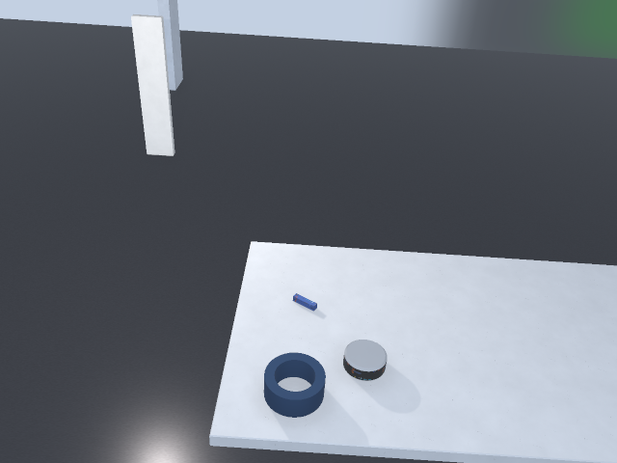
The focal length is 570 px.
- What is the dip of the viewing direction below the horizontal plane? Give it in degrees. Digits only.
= 34
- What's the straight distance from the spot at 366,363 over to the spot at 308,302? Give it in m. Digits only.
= 0.224
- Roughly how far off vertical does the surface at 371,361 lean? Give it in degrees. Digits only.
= 90
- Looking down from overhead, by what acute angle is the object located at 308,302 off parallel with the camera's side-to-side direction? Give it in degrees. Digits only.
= 35
